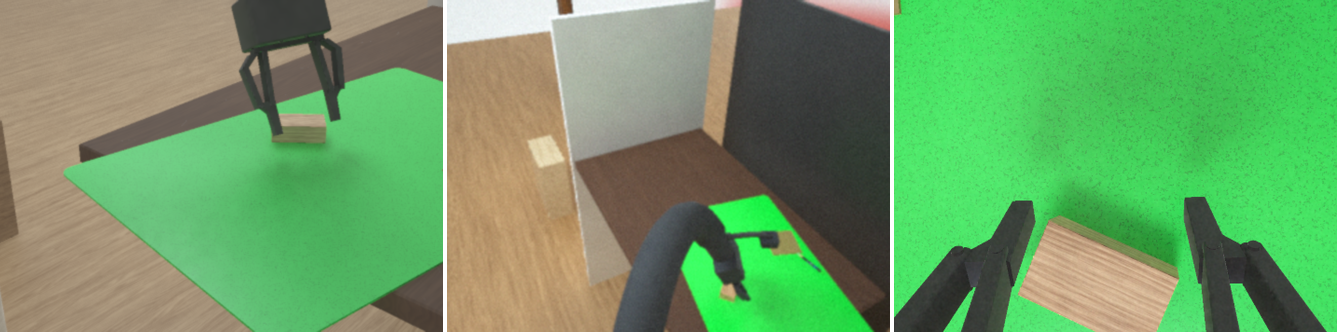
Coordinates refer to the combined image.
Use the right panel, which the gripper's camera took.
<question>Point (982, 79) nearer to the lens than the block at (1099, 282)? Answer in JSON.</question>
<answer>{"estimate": false}</answer>
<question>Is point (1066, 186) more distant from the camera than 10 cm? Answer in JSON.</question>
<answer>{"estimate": true}</answer>
